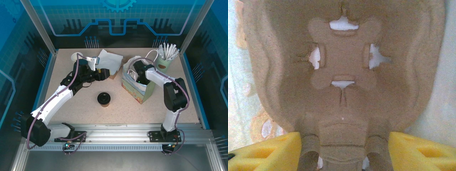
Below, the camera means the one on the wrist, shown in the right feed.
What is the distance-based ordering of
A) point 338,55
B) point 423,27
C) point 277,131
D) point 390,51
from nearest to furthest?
point 423,27 → point 390,51 → point 338,55 → point 277,131

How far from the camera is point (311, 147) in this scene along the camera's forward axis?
0.301 ft

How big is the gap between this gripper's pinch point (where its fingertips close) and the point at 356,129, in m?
0.01

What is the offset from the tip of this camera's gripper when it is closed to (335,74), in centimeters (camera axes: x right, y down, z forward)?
(-0.7, -4.5, 2.6)

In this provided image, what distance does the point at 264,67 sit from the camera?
2.90 inches

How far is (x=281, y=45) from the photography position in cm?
7.6

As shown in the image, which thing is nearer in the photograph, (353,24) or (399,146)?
(399,146)

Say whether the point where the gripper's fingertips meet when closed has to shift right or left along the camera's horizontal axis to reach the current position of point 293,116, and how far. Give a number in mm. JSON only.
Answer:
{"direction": "left", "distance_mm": 32}

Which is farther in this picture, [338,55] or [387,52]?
[338,55]

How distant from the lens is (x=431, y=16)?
0.07m

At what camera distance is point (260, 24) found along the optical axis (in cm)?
6.9

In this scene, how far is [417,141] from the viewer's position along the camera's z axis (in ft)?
0.24

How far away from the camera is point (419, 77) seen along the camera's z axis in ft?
0.25

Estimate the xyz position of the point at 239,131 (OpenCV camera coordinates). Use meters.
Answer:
(-0.104, 0.045, 0.140)

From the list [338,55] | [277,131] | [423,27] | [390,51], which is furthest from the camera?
[277,131]

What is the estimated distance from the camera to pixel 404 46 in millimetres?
79

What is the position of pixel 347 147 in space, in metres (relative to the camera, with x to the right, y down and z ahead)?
(0.003, 0.039, 0.089)

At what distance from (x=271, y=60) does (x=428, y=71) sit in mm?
85

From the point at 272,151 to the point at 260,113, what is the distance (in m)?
0.08

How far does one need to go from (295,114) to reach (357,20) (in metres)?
0.08

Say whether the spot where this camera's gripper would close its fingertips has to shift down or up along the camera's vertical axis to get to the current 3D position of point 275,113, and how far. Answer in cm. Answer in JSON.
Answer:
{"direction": "up", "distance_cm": 1.9}

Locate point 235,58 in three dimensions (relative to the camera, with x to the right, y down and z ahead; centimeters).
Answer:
(-9.3, -2.5, 12.0)

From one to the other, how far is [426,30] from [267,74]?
0.09m

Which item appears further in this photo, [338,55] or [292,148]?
[338,55]

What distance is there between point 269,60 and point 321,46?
47 millimetres

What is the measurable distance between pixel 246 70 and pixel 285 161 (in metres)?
0.09

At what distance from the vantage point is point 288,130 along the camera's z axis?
0.289 ft
